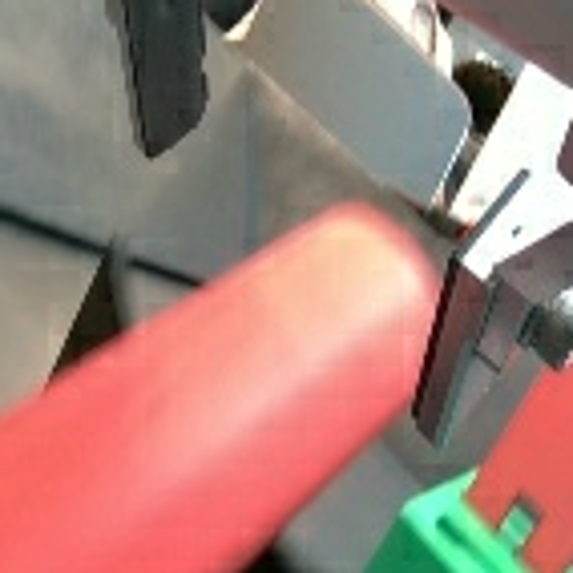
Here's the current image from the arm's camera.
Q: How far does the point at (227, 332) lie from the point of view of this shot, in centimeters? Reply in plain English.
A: The range from the camera to the point at (227, 332) is 14.8 cm.
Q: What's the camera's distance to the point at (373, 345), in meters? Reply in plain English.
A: Measured from the camera, the point at (373, 345) is 0.162 m away.
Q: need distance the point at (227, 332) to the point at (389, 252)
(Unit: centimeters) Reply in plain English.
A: distance from the point at (227, 332) to the point at (389, 252) is roughly 5.5 cm
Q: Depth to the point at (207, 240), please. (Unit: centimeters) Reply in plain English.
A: The point at (207, 240) has a depth from the camera of 56.5 cm.
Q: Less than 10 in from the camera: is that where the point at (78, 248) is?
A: no
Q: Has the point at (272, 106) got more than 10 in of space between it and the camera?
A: yes
